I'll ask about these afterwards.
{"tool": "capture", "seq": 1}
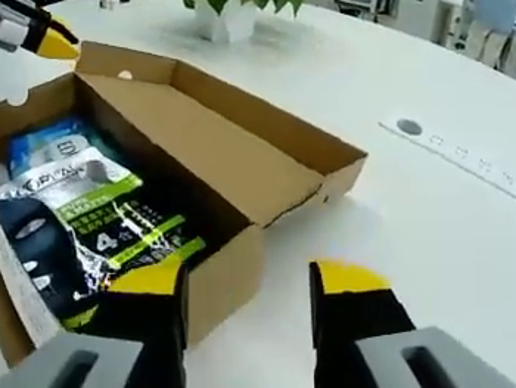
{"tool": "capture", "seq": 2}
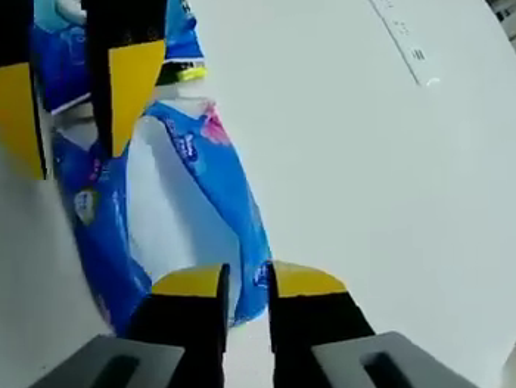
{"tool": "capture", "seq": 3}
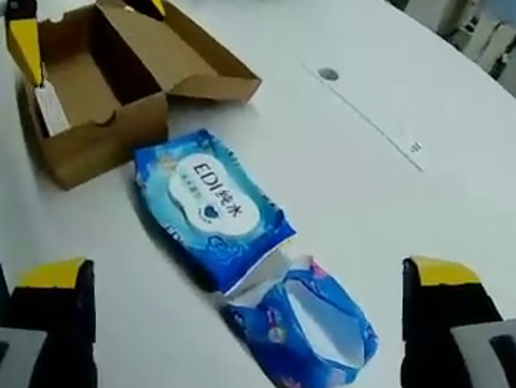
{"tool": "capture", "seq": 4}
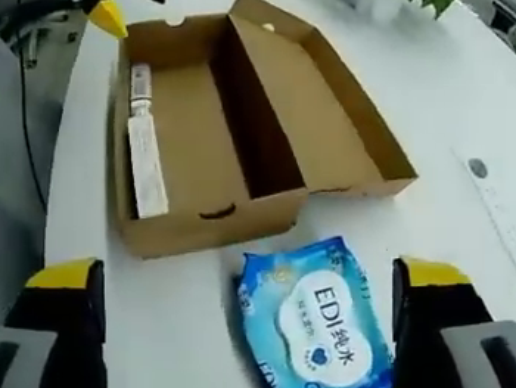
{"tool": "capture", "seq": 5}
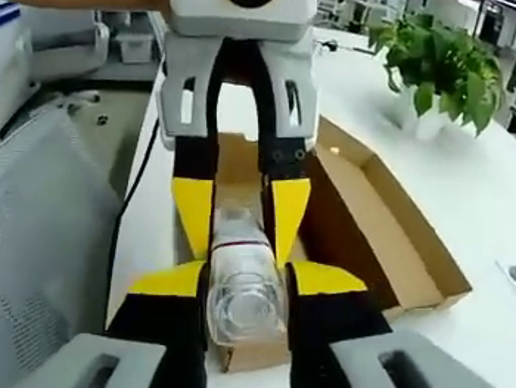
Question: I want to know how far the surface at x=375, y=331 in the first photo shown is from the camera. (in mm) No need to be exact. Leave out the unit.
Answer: 74

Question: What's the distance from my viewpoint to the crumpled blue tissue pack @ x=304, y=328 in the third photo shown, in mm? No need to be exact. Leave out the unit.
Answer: 251

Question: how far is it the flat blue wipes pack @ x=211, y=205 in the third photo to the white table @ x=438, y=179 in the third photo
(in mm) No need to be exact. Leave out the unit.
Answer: 364

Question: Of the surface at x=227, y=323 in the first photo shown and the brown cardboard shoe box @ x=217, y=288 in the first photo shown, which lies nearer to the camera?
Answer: brown cardboard shoe box @ x=217, y=288 in the first photo shown

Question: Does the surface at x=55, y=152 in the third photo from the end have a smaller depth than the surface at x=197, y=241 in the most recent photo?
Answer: nope

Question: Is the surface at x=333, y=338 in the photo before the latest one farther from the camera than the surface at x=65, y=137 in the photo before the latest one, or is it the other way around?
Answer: surface at x=65, y=137 in the photo before the latest one

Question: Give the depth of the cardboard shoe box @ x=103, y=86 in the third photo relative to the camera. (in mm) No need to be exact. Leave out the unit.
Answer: 428

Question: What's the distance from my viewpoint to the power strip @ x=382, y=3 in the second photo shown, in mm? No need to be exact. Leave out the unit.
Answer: 323

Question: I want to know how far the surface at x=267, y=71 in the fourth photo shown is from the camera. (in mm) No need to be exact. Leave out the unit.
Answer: 335

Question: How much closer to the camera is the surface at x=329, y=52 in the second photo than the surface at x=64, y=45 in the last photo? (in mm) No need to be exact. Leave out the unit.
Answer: 1361

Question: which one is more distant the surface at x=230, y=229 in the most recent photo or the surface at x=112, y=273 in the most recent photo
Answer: surface at x=112, y=273 in the most recent photo

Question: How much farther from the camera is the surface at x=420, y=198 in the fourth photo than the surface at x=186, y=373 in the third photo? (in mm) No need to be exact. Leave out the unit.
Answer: 105

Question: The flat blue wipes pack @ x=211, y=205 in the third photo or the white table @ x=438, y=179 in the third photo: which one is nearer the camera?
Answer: flat blue wipes pack

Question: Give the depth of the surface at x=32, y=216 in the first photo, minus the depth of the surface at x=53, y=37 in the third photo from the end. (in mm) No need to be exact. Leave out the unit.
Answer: -221

